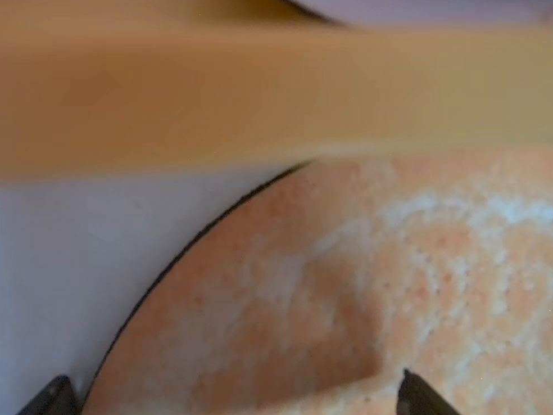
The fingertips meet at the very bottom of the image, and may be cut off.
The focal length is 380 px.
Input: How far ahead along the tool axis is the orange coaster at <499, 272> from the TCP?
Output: Approximately 25 mm.
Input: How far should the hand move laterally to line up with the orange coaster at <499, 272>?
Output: For the orange coaster at <499, 272>: 78 mm right.
